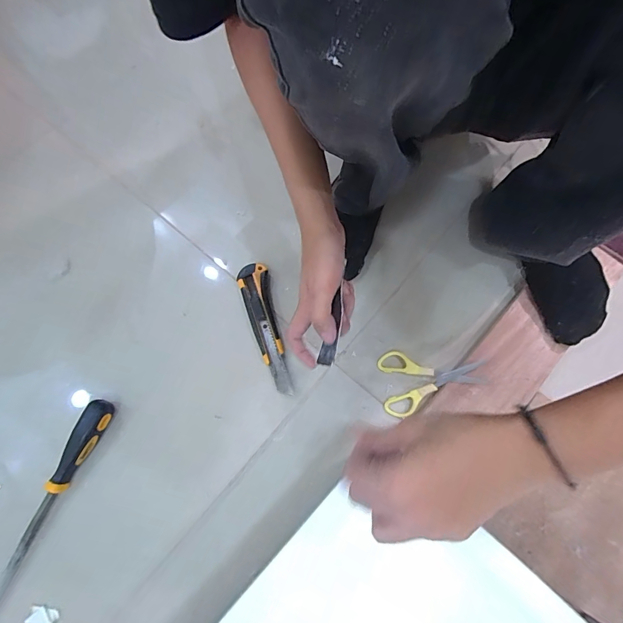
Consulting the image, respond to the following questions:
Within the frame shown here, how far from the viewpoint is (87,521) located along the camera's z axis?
0.41 m

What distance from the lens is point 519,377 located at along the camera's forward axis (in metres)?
0.43

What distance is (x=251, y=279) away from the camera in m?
0.49

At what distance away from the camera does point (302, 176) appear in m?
0.34

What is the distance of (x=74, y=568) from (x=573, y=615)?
46.2 cm

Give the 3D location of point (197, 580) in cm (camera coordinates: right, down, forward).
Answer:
(-12.1, 28.4, 38.7)

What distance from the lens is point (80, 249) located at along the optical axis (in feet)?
1.71

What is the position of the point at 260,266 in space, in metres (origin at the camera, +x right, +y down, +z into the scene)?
(-0.068, -0.060, 0.487)

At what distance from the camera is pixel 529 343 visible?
448mm

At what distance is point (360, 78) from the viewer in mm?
170

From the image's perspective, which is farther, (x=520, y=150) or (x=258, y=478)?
(x=520, y=150)

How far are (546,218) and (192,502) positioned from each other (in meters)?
0.47

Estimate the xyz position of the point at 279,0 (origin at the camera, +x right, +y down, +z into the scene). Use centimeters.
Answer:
(-1.4, -13.3, 15.6)

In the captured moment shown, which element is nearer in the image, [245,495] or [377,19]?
[377,19]

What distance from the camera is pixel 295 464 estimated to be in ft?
1.42

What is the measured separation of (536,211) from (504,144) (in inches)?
11.18

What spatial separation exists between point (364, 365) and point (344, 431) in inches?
3.30

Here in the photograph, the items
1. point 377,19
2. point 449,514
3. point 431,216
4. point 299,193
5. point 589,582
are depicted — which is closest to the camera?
point 377,19

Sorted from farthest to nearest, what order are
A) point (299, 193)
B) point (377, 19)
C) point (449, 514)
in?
point (299, 193)
point (449, 514)
point (377, 19)

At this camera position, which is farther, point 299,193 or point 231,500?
point 231,500

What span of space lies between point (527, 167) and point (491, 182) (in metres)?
0.15

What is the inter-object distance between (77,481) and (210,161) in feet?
1.58

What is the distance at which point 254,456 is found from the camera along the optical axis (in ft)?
1.41
